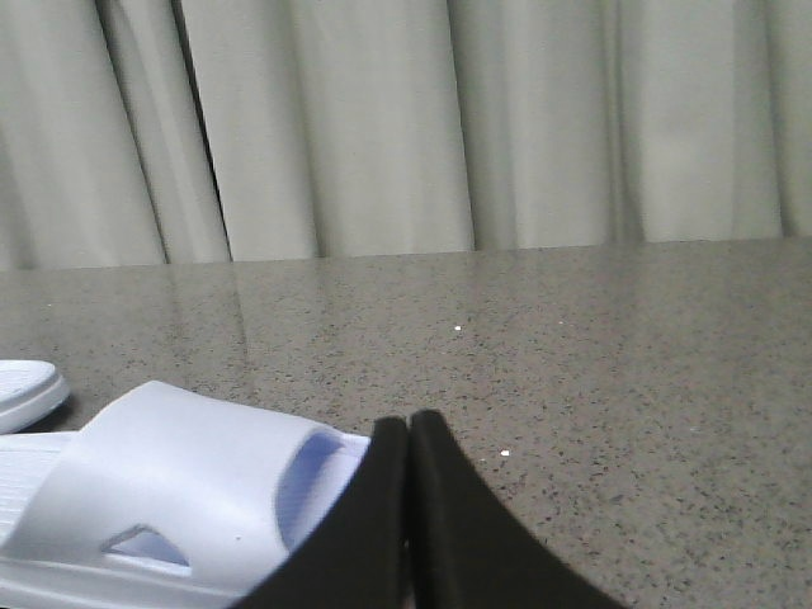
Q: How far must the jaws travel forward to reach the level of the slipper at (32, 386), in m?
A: 0.21 metres ahead.
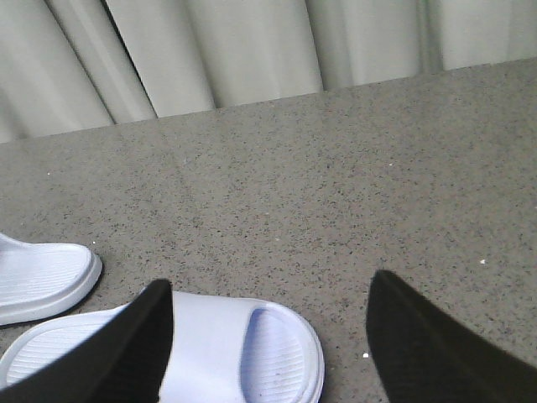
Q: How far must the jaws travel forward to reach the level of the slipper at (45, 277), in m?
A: 0.23 metres ahead.
